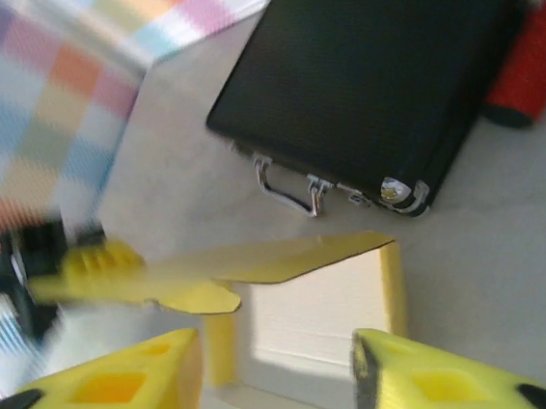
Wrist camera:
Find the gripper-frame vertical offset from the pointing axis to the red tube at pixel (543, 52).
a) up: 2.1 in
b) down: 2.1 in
a) up: 2.1 in
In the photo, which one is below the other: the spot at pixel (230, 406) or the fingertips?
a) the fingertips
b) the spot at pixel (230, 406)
b) the spot at pixel (230, 406)
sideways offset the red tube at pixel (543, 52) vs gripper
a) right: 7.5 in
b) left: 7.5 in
a) right: 7.5 in
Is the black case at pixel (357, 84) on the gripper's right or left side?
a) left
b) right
b) right
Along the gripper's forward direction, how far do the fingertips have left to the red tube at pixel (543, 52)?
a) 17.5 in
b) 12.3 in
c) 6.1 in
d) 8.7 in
d) 8.7 in
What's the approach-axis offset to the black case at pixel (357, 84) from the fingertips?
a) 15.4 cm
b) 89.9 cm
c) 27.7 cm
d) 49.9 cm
c) 27.7 cm
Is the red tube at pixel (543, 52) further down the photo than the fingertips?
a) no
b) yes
a) no
